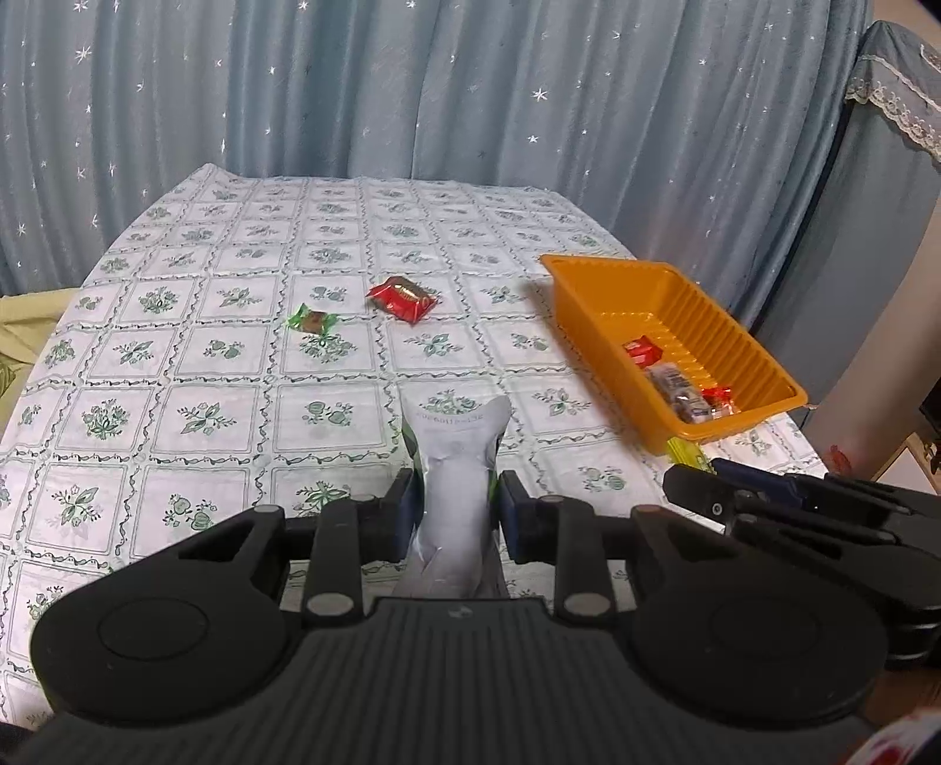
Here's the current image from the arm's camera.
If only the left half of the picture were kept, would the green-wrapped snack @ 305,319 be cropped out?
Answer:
no
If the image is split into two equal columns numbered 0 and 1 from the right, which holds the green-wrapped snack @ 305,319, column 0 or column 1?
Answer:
column 1
